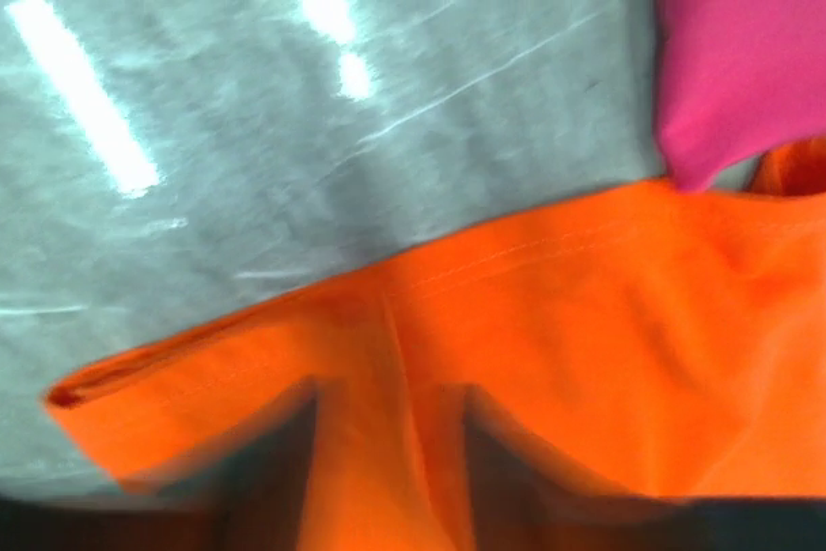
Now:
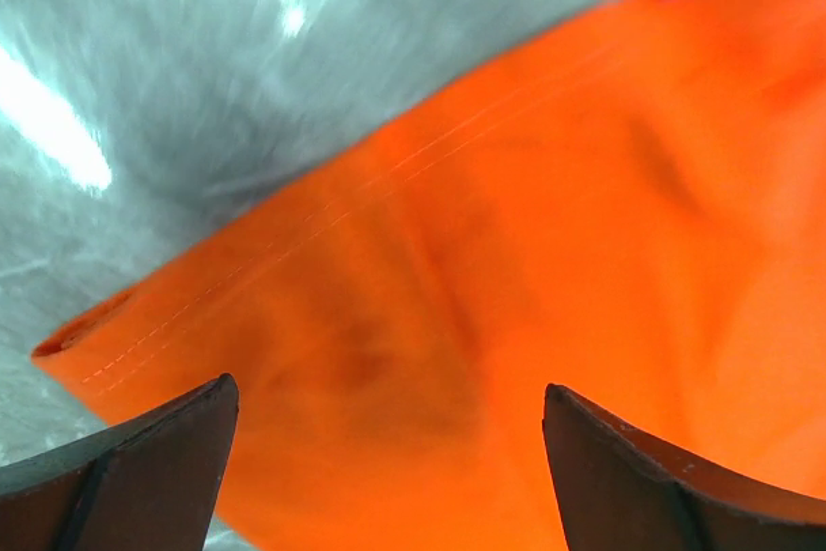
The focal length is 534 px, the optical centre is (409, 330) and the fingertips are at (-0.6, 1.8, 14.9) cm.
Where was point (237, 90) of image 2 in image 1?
[286, 197]
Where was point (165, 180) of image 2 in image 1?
[205, 259]
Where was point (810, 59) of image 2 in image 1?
[797, 264]
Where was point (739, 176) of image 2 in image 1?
[721, 350]
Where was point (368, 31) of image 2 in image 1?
[410, 171]
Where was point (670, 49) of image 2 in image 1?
[674, 233]
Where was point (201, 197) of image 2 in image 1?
[233, 279]
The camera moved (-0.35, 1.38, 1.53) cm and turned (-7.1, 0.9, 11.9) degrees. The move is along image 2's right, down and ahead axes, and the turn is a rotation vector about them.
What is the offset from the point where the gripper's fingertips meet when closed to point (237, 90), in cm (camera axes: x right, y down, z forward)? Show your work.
In image 1: (286, 197)
Lens distortion: small
Without the rotation = (286, 197) rotated by (7.1, -0.9, -11.9) degrees = (240, 155)
Shift in y = 155 − 90 = 65 px
Pixels from centre = 155 − 330 = -175 px
Depth = (focal length × move down − pixels from centre × move ahead) ÷ shift = (534 × 1.38 − (-175) × 1.53) ÷ 65 = (736.92 − (-267.75)) ÷ 65 = 1004.67 ÷ 65 = 15.5 cm
Right of the camera = (x − centre x) × depth ÷ focal length = (237 − 409) × 15.5 ÷ 534 = -5.0 cm
Down from the camera = (y − centre y) × depth ÷ focal length = (90 − 330) × 15.5 ÷ 534 = -7.0 cm
Offset = (right, down, depth) − fingertips = (-5.0, -7.0, 15.5) − (-0.6, 1.8, 14.9) = (-4.4, -8.8, 0.6) cm
If I closed now, would that point be between the fingertips? no
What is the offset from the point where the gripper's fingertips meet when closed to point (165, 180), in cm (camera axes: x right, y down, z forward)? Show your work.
In image 1: (205, 259)
Lens distortion: small
Without the rotation = (205, 259) rotated by (7.1, -0.9, -11.9) degrees = (174, 236)
Shift in y = 236 − 180 = 56 px
Pixels from centre = 236 − 330 = -94 px
Depth = (focal length × move down − pixels from centre × move ahead) ÷ shift = (534 × 1.38 − (-94) × 1.53) ÷ 56 = (736.92 − (-143.82)) ÷ 56 = 880.74 ÷ 56 = 15.7 cm
Right of the camera = (x − centre x) × depth ÷ focal length = (165 − 409) × 15.7 ÷ 534 = -7.2 cm
Down from the camera = (y − centre y) × depth ÷ focal length = (180 − 330) × 15.7 ÷ 534 = -4.4 cm
Offset = (right, down, depth) − fingertips = (-7.2, -4.4, 15.7) − (-0.6, 1.8, 14.9) = (-6.6, -6.2, 0.8) cm
If I closed now, would that point be between the fingertips? no
